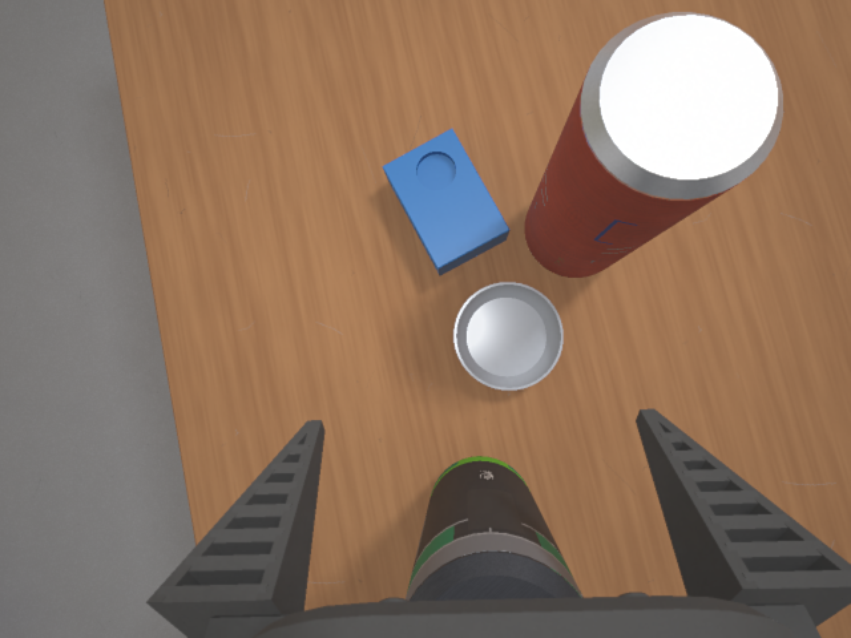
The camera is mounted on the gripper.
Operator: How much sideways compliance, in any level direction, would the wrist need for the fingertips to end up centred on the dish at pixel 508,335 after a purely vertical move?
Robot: ~33 millimeters
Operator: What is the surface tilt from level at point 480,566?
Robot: ~45 deg
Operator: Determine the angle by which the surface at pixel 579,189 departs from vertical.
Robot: ~0 deg
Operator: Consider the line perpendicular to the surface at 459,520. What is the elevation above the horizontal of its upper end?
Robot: ~0 deg
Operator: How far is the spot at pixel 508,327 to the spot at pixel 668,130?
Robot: ~141 millimeters
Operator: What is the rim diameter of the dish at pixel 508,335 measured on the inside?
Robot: ~52 millimeters
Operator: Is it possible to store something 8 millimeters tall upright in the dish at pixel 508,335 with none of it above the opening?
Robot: Yes
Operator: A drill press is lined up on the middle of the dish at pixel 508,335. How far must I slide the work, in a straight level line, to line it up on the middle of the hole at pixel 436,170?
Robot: ~91 millimeters
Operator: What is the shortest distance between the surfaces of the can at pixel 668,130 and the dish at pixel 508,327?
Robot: ~14 millimeters
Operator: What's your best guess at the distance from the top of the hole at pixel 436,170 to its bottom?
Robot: ~4 millimeters
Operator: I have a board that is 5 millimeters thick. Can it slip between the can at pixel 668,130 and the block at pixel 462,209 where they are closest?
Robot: Yes
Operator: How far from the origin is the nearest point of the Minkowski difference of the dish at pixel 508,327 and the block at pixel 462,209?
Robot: ~19 millimeters
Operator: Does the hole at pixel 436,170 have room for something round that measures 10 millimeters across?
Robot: Yes
